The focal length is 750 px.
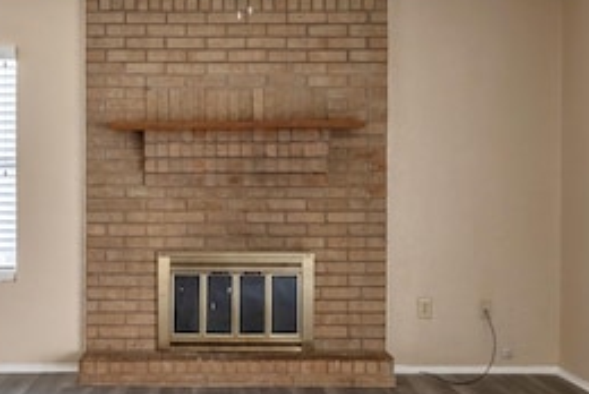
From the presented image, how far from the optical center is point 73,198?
15.2ft

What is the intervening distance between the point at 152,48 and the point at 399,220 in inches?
75.2

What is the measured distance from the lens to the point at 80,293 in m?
4.66

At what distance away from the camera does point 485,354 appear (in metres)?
4.93

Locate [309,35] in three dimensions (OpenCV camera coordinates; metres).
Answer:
(0.08, -1.02, 4.72)

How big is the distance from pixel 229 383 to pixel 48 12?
2.56 m

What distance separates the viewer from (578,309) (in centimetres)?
472

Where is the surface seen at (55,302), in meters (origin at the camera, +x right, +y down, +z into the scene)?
(-1.52, 0.66, 4.64)

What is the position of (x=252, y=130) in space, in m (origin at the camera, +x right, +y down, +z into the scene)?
(-0.27, -0.42, 4.63)

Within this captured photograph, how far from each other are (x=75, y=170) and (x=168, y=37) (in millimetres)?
1029

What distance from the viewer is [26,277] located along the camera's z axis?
4622 millimetres

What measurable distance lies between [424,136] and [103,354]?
2.43 metres

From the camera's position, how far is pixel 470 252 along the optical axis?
493 cm

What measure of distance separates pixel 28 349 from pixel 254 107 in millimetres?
2096

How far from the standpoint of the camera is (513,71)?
16.2ft

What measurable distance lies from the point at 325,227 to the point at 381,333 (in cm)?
75

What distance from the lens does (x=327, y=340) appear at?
15.7 feet

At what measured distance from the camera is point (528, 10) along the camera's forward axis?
4.93 meters
